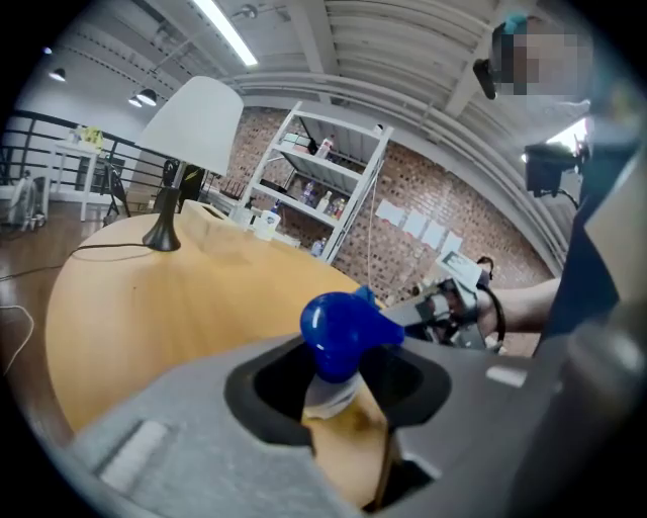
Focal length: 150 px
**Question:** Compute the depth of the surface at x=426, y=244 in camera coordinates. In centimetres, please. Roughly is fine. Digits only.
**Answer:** 161

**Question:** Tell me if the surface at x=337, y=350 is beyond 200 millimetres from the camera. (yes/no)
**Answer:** no

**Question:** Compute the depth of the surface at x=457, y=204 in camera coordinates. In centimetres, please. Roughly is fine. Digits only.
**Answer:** 152

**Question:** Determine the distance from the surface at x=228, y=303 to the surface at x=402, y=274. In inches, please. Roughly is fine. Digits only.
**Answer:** 69

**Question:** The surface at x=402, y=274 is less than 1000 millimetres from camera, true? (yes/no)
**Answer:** no

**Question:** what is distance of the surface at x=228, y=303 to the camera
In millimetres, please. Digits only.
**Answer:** 239

